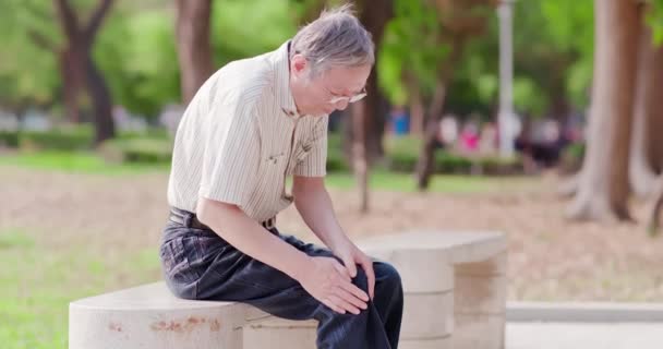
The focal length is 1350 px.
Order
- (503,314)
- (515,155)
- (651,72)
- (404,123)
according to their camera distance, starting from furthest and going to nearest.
1. (404,123)
2. (515,155)
3. (651,72)
4. (503,314)

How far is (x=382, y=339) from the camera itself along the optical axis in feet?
14.5

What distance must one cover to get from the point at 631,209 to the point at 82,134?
90.0 feet

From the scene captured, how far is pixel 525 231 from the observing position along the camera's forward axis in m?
16.3

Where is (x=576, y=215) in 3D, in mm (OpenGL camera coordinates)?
(3221, -538, -17797)

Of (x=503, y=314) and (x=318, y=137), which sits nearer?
(x=318, y=137)

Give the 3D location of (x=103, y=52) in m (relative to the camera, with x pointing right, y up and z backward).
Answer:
(-9.26, 4.93, -54.84)

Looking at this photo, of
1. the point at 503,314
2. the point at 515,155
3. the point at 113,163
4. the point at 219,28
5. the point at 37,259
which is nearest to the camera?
the point at 503,314

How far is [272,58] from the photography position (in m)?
4.56

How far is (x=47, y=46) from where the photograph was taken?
48469 mm

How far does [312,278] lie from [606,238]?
38.0 ft

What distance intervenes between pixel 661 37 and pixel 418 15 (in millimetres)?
7857

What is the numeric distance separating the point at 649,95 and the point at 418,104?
25.0 meters

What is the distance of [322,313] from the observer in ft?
14.7

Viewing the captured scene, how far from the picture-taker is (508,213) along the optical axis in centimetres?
1948

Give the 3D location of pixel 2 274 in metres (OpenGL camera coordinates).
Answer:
(-2.80, -0.85, -11.54)

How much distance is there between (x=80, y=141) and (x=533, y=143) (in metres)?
14.9

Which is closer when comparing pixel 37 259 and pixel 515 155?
pixel 37 259

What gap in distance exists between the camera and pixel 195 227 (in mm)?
4664

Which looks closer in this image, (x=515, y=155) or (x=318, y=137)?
(x=318, y=137)

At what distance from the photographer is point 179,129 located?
4.75 metres

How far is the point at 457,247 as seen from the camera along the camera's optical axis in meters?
6.41

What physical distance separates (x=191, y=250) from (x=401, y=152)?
2912cm
